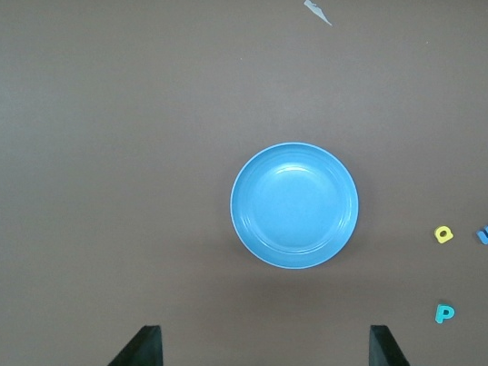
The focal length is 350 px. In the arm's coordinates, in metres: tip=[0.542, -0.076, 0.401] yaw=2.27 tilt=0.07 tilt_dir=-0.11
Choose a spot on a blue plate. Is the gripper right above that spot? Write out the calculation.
Blue plate: at (293, 201)
Where the gripper would land: (295, 204)
Error right in the image ≈ -0.004 m
Error up in the image ≈ 0.006 m
Image right, in the arm's axes = (cos(yaw), sin(yaw)) = (cos(2.27), sin(2.27)) = (-0.644, 0.765)
Image up, in the arm's axes = (-sin(yaw), cos(yaw)) = (-0.765, -0.644)
Move = error right × image right + error up × image up = -0.004 × (-0.644, 0.765) + 0.006 × (-0.765, -0.644) = (-0.002, -0.007) m
New position = tip + move = (0.542, -0.076) + (-0.002, -0.007) = (0.540, -0.083) m
Length of the move = √((-0.002)² + (-0.007)²) = 0.007 m
Lined up (within 0.02 m)? 0.007 < 0.02, so yes
